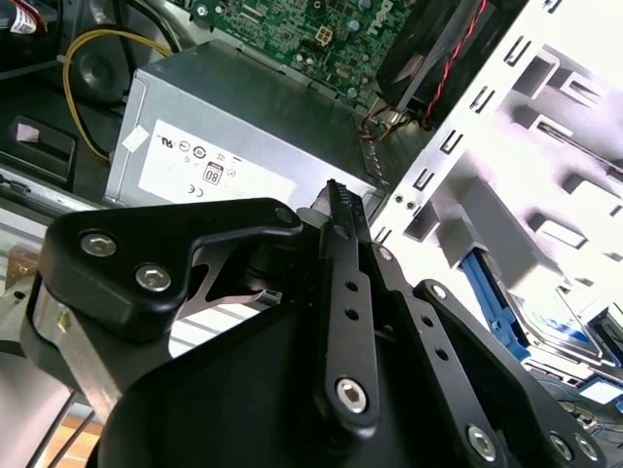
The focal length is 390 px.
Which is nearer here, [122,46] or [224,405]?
[224,405]

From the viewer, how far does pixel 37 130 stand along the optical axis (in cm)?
20.3

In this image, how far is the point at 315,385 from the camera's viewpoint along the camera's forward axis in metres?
0.062

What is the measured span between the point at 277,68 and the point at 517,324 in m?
0.272

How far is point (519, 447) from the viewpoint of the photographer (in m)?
0.075

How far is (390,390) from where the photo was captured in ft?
0.250

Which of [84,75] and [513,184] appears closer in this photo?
[84,75]

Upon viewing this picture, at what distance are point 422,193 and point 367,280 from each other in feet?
0.352

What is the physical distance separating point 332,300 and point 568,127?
35.1 centimetres

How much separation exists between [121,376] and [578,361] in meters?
0.320

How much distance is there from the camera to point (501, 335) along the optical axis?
286 mm

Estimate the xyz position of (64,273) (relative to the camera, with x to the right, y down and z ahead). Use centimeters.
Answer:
(-4.4, 0.8, 6.9)

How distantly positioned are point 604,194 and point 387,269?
351 mm

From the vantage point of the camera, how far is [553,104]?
0.324 m

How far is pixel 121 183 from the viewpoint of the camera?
0.211 m

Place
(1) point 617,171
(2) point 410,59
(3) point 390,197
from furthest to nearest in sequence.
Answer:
(1) point 617,171 → (2) point 410,59 → (3) point 390,197

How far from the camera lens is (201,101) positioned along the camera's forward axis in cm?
18.7

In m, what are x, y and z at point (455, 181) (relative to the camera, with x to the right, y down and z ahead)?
(0.138, -0.048, 0.367)

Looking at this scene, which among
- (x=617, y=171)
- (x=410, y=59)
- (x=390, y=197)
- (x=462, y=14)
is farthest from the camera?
(x=617, y=171)

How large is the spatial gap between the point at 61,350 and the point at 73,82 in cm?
32.9

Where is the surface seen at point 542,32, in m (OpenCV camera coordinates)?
(0.093, -0.079, 0.152)

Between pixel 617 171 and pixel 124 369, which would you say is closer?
pixel 124 369

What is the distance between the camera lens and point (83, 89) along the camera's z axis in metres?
0.328
